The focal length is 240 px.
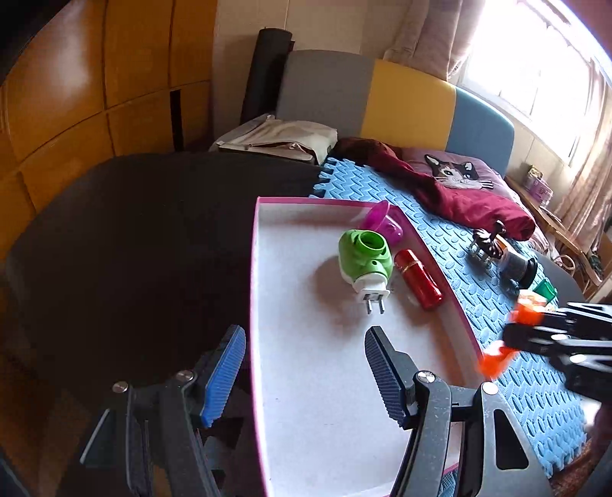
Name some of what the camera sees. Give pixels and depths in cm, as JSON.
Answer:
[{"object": "red cylinder", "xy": [419, 285], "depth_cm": 21.6}, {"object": "pink-rimmed white box", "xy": [264, 268], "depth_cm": 22.8}]

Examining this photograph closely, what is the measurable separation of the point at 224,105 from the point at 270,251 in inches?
52.43

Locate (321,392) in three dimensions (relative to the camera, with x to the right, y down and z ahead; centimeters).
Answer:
(1.3, 9.2, 15.5)

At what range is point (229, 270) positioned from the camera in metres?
0.243

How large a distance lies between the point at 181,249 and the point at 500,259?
1.514 feet

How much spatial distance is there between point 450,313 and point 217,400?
0.713ft

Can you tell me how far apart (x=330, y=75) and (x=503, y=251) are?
0.917m

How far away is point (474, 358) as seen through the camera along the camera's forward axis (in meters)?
0.158

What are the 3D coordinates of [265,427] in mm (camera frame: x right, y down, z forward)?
(-26, 110, 132)

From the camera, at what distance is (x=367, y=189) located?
0.381 meters

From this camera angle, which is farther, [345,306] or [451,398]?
[345,306]

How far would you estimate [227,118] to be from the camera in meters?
1.145

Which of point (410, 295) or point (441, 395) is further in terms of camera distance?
point (410, 295)

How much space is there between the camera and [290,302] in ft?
0.673

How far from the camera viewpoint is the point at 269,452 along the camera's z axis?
12.0 cm

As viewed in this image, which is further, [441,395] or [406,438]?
[406,438]

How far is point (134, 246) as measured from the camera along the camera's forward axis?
0.836 ft

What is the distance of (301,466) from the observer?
115 millimetres
